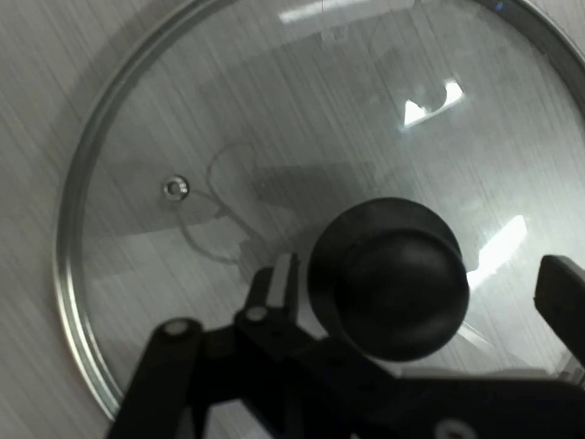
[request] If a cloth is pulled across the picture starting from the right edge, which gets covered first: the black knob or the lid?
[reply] The black knob
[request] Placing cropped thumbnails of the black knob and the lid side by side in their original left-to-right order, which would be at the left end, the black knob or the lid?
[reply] The lid
